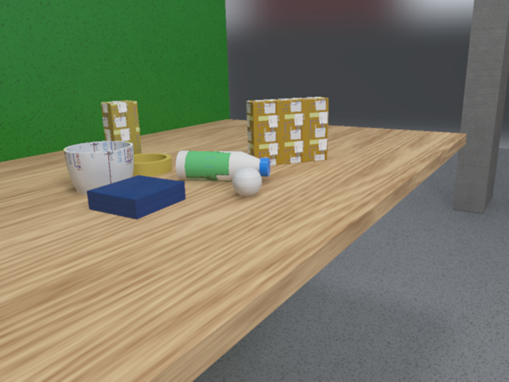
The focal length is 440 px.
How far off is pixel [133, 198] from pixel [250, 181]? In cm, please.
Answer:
16.1 cm
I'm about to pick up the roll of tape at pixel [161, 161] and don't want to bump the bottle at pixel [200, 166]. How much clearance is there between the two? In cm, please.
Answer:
4.6 cm
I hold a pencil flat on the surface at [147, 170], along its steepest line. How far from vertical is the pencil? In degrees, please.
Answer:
0°
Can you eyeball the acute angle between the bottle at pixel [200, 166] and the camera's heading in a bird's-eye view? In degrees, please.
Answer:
78°
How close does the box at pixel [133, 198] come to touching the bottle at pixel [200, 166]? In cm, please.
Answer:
6.5 cm
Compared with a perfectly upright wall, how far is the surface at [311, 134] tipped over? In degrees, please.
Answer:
0°
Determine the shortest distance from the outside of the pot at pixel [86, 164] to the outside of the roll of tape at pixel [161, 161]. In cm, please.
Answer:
2.5 cm
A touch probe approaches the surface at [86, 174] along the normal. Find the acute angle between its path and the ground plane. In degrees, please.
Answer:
8°
